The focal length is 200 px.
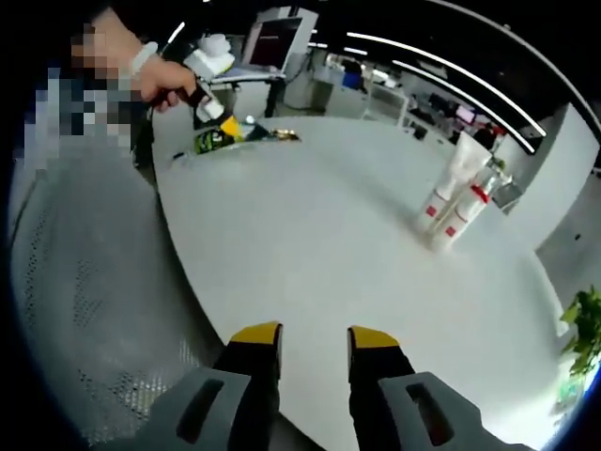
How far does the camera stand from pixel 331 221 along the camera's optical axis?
0.27 m

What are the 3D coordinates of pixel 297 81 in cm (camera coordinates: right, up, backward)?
(-27.0, 263.3, -265.0)

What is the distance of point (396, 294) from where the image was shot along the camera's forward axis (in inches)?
8.54

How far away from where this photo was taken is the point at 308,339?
0.16 meters

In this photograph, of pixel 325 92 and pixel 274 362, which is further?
pixel 325 92

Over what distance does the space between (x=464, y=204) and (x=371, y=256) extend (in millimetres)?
166

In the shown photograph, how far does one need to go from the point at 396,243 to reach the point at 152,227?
0.34m

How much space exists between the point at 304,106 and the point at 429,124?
2.09 meters

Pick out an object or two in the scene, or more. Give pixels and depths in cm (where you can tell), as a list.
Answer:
- pouch (218, 140): 30.8 cm
- grey mesh chair (75, 310)

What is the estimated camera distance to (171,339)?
0.12m

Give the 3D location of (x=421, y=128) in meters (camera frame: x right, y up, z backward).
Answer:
(1.290, 1.275, -1.869)

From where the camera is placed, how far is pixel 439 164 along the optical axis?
2.242ft

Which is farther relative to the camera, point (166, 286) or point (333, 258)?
point (333, 258)

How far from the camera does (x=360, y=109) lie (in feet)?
7.19

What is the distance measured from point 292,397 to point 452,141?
8.510 ft

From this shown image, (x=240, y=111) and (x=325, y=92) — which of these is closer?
(x=240, y=111)

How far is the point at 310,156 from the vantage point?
0.39 metres

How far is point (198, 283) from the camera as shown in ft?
0.56
